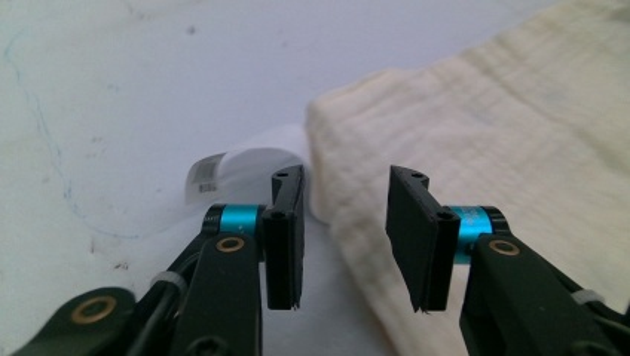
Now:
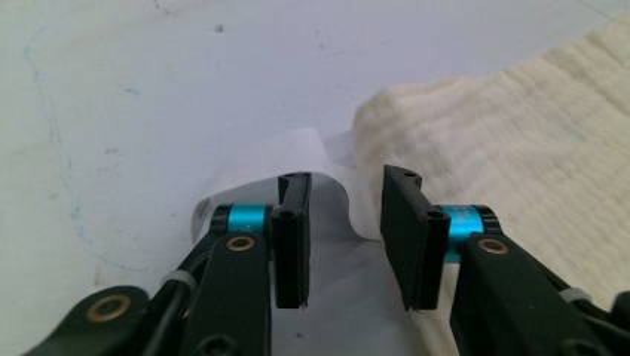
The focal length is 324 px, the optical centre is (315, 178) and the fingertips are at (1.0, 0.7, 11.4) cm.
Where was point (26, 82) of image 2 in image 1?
[9, 81]
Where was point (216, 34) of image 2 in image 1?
[187, 36]
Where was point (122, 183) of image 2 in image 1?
[110, 166]
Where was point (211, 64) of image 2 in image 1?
[185, 62]
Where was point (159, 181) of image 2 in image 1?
[144, 163]
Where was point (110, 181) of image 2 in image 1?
[98, 165]
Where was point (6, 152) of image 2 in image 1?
out of view
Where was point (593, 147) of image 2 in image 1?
[498, 129]
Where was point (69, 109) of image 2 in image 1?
[53, 104]
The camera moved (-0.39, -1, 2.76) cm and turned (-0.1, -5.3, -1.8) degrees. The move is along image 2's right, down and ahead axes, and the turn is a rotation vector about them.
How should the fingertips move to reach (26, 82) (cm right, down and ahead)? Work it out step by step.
Same point in image 1: (9, 81)
Lens distortion: small
With the camera's turn undone = (9, 81) rotated by (0.1, 5.3, 1.8) degrees = (64, 79)
Parallax in x = 64 - 26 = 38 px
Pixels from centre = 64 - 315 = -251 px
Depth = (focal length * move right - pixels from centre * move ahead) / parallax = (324 * (-0.39) - (-251) * 2.76) / 38 = (-126.36 - (-692.76)) / 38 = 566.4 / 38 = 14.9 cm
Right of the camera ≈ -13.5 cm
Down from the camera ≈ -4.5 cm
From the fingertips = (right, down, depth) - fingertips = (-13.5, -4.5, 14.9) - (1.0, 0.7, 11.4) = (-14.5, -5.2, 3.5) cm
Between the fingers? no
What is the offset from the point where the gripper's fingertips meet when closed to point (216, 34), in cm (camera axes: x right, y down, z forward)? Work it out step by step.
Same point in image 1: (187, 36)
Lens distortion: small
With the camera's turn undone = (187, 36) rotated by (0.1, 5.3, 1.8) degrees = (225, 36)
Parallax in x = 225 - 216 = 9 px, too small to triangulate
Estimated depth ≈ 17.2 cm
Right of the camera = (x - centre x) * depth / focal length = (216 - 315) * 17.2 / 324 = -5.3 cm
Down from the camera = (y - centre y) * depth / focal length = (34 - 178) * 17.2 / 324 = -7.6 cm
From the fingertips = (right, down, depth) - fingertips = (-5.3, -7.6, 17.2) - (1.0, 0.7, 11.4) = (-6.3, -8.3, 5.8) cm
Between the fingers? no
